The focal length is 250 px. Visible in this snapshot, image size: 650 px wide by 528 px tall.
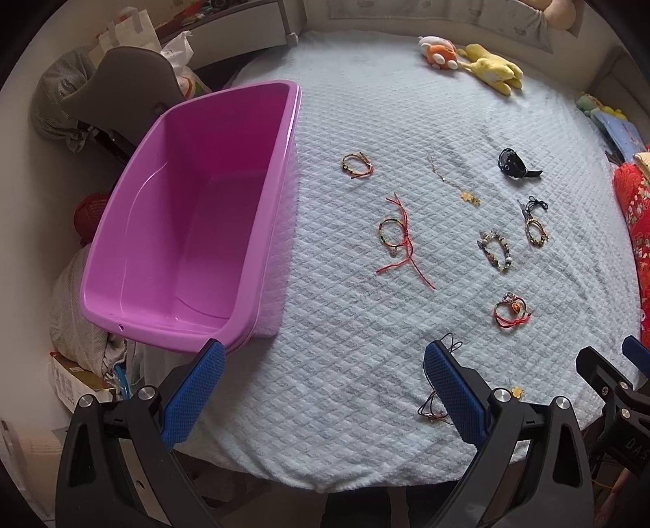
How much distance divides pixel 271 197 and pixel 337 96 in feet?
1.635

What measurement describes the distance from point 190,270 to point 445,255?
0.425 metres

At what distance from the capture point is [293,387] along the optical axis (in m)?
0.318

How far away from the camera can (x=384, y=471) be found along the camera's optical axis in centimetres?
25.8

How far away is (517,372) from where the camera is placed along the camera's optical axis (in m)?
0.282

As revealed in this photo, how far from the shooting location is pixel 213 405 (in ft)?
1.025

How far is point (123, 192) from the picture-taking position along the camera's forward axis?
0.825 feet

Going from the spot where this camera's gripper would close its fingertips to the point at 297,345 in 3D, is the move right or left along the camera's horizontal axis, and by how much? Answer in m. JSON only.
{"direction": "left", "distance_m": 0.039}

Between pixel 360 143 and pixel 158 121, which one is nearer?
pixel 158 121

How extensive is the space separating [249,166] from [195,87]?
19.83 inches

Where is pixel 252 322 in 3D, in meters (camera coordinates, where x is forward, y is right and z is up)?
(0.170, -0.052, -0.036)

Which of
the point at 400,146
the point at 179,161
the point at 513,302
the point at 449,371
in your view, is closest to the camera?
the point at 449,371

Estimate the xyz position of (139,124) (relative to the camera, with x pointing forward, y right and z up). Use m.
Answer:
(0.541, -0.613, 0.488)

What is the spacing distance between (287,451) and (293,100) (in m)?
0.464

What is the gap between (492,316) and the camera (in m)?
0.318

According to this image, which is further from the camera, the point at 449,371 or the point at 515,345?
the point at 515,345

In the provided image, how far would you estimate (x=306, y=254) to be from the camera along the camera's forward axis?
1.252ft

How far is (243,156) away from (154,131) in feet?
0.578

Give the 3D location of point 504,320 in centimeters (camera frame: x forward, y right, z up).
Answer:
(30.4, 27.4, -7.4)

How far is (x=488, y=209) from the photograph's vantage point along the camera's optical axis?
379 millimetres

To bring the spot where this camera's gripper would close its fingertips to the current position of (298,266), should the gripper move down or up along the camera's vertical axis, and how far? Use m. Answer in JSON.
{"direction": "up", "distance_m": 0.043}

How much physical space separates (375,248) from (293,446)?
1.042 ft

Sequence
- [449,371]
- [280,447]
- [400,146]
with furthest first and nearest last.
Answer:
[400,146]
[280,447]
[449,371]

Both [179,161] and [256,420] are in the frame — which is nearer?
[256,420]

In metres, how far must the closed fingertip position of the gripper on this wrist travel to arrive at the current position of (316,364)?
0.217

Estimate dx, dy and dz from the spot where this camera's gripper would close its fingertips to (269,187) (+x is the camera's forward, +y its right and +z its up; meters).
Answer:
(0.076, -0.049, 0.109)

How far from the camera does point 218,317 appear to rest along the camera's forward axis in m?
0.360
